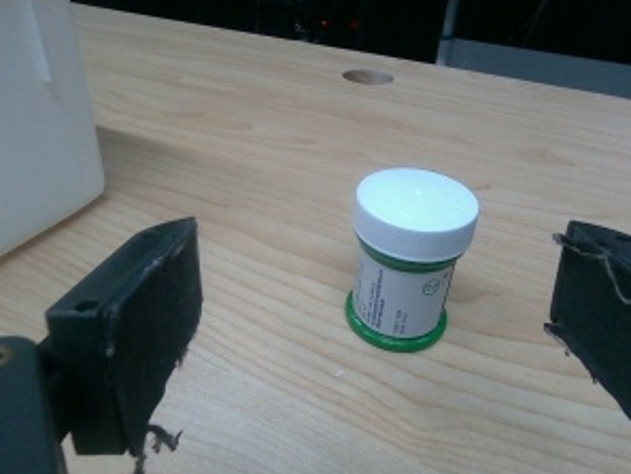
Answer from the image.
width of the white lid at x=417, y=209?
38 mm
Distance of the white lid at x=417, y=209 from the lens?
147 mm
